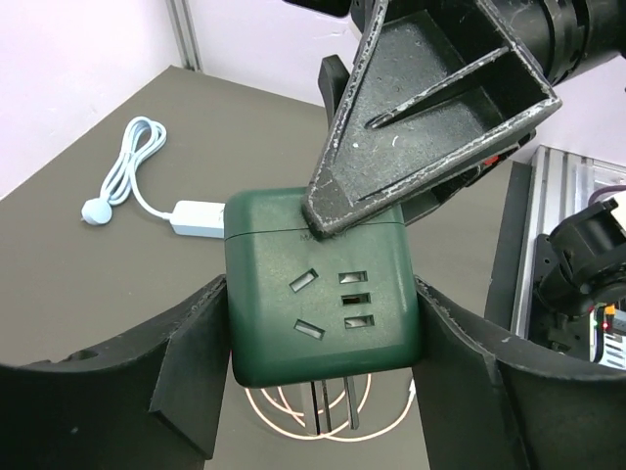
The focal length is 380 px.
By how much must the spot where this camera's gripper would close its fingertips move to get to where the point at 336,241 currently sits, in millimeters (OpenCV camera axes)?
(5, -17, -36)

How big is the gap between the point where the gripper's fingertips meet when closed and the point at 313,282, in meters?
0.040

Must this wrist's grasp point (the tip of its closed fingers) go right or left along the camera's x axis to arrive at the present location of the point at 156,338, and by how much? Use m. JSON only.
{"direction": "left", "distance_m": 0.038}

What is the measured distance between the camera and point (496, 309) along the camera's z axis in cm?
49.0

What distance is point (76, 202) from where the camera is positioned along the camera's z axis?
0.571 meters

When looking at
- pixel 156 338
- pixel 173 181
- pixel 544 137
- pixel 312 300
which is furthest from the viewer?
pixel 544 137

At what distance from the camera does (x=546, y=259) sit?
52.0 centimetres

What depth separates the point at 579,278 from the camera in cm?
38.9

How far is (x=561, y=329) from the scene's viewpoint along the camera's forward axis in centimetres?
45.3

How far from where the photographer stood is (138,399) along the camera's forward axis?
0.227 ft

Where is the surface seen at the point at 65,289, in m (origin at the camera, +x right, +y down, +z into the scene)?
(-0.323, 0.069, 0.483)

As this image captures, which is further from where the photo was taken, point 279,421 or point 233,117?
point 233,117

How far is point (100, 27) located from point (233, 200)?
0.699m

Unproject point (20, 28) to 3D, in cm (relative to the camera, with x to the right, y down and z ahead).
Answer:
(-40.9, -28.3, 52.0)

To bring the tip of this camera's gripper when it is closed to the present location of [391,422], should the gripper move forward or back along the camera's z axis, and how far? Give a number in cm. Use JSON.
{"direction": "forward", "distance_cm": 25.3}

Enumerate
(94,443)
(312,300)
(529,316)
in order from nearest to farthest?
(94,443) < (312,300) < (529,316)

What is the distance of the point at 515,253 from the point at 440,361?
1.681 ft

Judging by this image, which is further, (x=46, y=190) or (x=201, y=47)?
(x=201, y=47)

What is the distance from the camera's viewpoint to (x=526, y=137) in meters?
0.133

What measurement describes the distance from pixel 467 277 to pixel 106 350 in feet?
1.639

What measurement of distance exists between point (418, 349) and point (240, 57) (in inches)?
31.91

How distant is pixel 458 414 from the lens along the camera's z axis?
8.6 centimetres

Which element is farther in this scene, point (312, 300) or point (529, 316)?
point (529, 316)

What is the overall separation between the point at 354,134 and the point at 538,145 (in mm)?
692

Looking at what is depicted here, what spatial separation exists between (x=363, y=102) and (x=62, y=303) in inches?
19.75

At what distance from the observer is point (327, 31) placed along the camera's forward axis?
67.4 centimetres

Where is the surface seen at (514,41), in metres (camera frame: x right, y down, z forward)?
(0.059, -0.058, 0.114)
